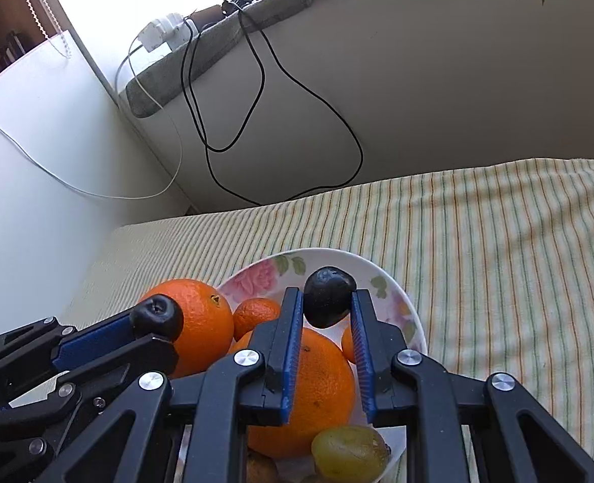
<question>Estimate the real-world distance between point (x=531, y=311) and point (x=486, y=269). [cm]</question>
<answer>4.4</answer>
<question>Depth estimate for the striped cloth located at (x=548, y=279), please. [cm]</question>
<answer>14.9</answer>
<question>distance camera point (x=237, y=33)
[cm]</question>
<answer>36.0</answer>
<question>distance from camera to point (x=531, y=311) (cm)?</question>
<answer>14.6</answer>
